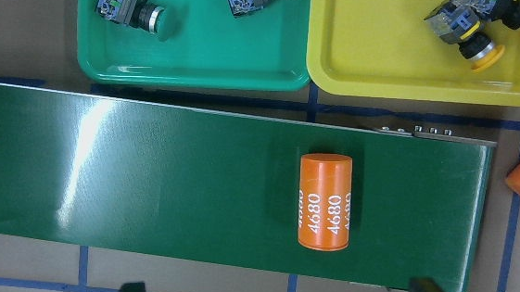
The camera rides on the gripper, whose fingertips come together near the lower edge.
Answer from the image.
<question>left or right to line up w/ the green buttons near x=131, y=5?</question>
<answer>left</answer>
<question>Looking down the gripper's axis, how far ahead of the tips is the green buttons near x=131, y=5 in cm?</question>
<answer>30.0</answer>
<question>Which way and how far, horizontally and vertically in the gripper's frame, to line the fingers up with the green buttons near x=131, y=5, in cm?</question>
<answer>left by 12.7, up by 15.8</answer>
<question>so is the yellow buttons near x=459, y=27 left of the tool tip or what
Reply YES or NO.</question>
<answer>NO</answer>
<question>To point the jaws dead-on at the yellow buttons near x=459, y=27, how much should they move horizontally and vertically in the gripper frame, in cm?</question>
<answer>right by 20.2, up by 13.4</answer>
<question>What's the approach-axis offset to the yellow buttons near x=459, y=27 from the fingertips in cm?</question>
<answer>28.4</answer>
